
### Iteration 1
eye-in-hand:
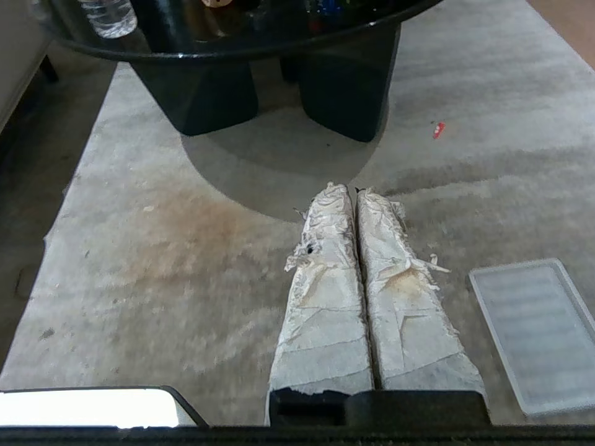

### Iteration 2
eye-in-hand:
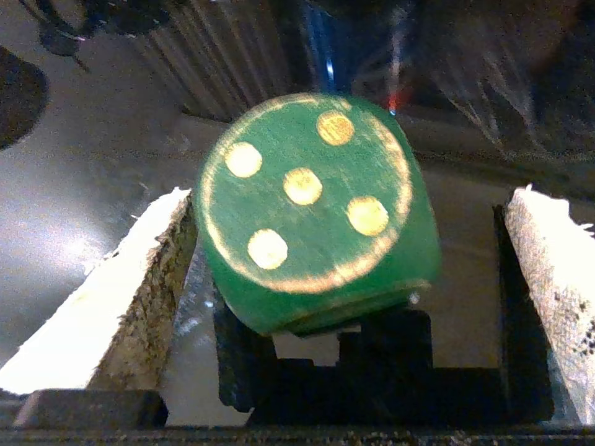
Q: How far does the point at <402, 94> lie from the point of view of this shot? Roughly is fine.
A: 14 centimetres from the camera.
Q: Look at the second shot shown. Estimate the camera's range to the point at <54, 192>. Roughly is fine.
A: About 16 centimetres.
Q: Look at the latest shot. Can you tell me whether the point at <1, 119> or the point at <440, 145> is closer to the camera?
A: Should be the point at <440, 145>.
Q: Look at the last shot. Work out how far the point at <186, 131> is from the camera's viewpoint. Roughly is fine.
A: I'd say 15 centimetres.
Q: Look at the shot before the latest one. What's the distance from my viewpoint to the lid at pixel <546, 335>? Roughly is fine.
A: About 69 centimetres from the camera.
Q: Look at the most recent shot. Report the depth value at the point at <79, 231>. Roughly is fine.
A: Estimated at 15 centimetres.
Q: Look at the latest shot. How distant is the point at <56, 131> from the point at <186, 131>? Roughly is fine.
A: approx 6 centimetres
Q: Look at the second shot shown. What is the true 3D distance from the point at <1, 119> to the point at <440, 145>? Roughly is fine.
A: About 18 centimetres.
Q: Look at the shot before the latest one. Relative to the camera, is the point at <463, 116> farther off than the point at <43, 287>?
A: Yes
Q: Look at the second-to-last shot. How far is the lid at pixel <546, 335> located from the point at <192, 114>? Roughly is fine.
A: Roughly 97 centimetres in a straight line.
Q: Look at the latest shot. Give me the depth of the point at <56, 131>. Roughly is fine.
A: Roughly 17 centimetres.
